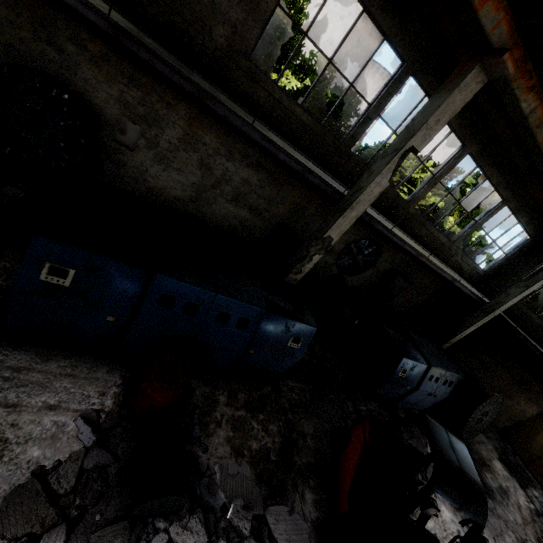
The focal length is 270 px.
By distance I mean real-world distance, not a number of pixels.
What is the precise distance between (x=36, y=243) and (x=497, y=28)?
842 centimetres

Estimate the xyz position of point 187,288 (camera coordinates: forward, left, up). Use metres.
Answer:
(4.41, 1.37, -0.28)

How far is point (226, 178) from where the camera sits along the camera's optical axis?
880 cm

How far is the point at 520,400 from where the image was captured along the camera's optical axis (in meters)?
12.8

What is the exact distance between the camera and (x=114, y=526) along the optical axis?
3.16 metres

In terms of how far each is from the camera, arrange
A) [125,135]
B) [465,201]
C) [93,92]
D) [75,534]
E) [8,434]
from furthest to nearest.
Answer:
[465,201], [125,135], [93,92], [8,434], [75,534]

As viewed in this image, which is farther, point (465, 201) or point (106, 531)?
point (465, 201)

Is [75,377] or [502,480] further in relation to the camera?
[502,480]

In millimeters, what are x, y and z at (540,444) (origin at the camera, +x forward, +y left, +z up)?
(12078, -11984, -7681)

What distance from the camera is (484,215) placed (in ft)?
40.5

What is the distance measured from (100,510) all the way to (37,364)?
85.0 inches

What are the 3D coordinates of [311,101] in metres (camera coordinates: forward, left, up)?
(20.73, -3.08, 12.99)

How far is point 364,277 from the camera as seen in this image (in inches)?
524

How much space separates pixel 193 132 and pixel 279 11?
10862 millimetres

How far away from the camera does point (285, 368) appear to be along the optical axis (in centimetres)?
627

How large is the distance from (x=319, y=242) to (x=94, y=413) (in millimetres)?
6084

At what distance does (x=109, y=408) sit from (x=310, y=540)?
396cm

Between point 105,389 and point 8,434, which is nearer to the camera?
point 8,434

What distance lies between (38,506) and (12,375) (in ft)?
5.50

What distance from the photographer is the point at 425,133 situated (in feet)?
19.8

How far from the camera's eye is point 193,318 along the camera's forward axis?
4609 mm

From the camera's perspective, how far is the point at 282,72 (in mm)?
7324

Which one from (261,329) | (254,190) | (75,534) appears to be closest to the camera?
(75,534)
